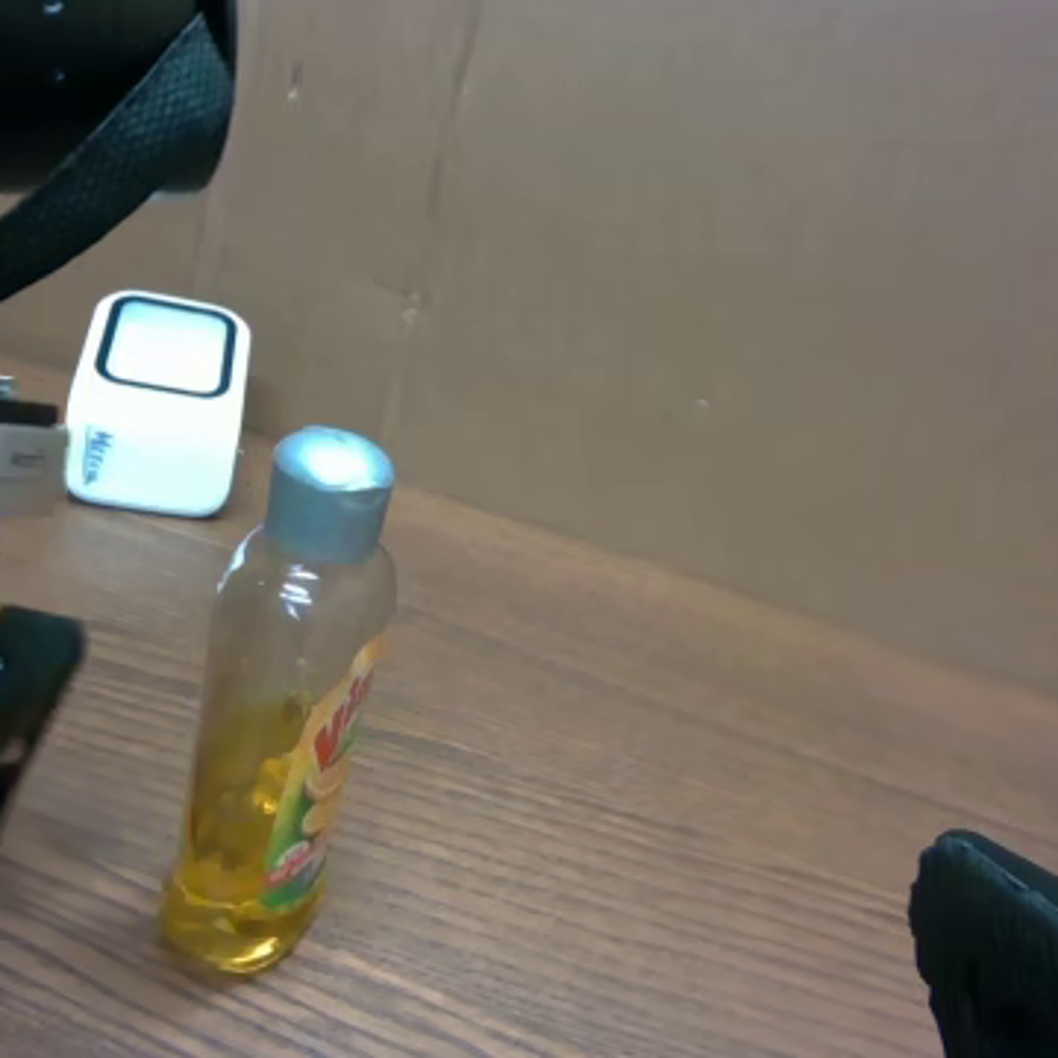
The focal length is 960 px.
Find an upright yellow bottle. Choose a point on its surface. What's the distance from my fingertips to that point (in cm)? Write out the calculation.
Where the fingertips would meet: at (456, 874), depth ≈ 9.5 cm
Upright yellow bottle: at (286, 706), depth ≈ 24.7 cm
Ahead = object depth − fingertip depth = 24.7 − 9.5 = 15.2 cm
Right of the fingertips ≈ -4.4 cm
Down from the fingertips ≈ 1.2 cm
Distance = √(ahead² + right² + down²) = √(15.2² + (-4.4)² + 1.2²) = 15.9 cm
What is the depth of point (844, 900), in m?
0.39
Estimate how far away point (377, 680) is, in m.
0.44
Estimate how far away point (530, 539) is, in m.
0.62
